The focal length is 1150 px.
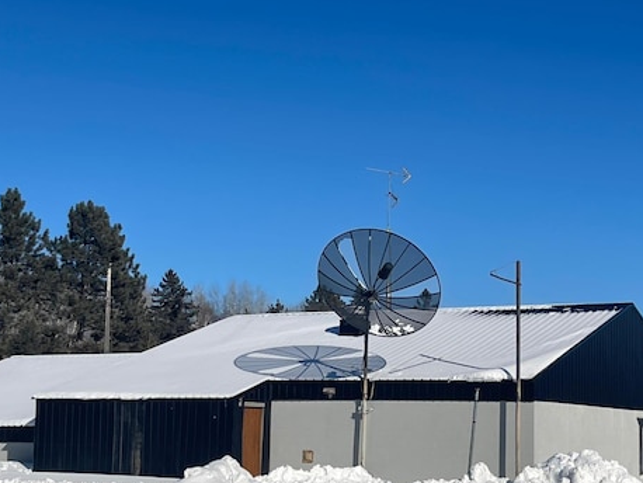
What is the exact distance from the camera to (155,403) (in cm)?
3233

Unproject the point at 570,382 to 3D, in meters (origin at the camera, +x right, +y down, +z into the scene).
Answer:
(6.52, 3.69, 30.04)

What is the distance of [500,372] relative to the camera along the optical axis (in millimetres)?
28688

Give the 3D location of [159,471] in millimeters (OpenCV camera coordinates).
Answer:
(-4455, 6310, 31789)

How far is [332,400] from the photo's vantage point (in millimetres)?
30579

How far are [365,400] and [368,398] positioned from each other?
25 cm

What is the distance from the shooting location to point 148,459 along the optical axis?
3206 centimetres

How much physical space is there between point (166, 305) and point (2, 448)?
37.2 meters

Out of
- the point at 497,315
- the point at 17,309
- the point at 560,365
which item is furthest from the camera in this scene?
the point at 17,309

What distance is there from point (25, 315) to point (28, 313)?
0.63 m

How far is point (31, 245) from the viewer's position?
66.1m

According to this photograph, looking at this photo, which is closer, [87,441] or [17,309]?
[87,441]

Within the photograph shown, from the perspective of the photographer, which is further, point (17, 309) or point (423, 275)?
point (17, 309)

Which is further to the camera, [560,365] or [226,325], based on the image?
[226,325]

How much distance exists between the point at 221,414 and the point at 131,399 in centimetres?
306

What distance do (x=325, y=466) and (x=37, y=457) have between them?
398 inches

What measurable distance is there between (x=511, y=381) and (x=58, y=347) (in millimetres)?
39724

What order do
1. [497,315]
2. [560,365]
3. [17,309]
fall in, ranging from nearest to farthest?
[560,365] → [497,315] → [17,309]

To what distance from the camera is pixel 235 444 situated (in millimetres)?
30969

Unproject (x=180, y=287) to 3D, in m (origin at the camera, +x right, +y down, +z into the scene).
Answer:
(-9.14, 2.96, 74.99)

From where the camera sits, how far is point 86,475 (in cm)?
3252

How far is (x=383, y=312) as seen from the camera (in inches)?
1232

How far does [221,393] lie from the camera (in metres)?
31.4
